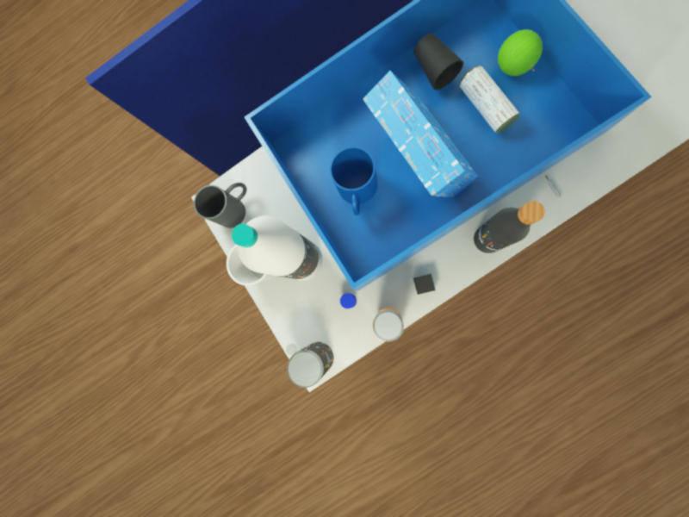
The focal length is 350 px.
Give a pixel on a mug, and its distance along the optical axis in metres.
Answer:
[354,175], 0.759 metres

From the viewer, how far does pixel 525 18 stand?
2.347 feet

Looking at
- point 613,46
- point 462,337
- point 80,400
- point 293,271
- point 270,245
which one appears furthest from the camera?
point 80,400

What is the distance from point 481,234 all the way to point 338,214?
0.294 m

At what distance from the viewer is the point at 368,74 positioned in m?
0.775

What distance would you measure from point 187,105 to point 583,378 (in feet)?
5.162

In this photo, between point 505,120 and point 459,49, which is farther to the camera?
point 459,49

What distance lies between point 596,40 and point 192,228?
58.46 inches

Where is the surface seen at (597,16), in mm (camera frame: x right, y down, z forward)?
(531, -508, 732)

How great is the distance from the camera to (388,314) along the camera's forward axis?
23.28 inches

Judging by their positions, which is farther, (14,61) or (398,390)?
(14,61)

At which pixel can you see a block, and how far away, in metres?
(424,283), 0.686 metres

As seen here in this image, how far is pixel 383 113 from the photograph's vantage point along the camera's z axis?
0.610 metres

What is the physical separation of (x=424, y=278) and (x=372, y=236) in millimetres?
142

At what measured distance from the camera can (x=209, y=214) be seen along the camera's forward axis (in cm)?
76.3

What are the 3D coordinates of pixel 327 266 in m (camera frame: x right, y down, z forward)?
(-0.036, 0.018, 0.752)

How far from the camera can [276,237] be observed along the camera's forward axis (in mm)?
502

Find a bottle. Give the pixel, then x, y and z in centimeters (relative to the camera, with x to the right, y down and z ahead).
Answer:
(507, 227), at (25.6, -4.9, 54.6)

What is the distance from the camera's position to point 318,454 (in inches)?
53.97

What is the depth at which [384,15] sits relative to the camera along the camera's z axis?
40.76 inches
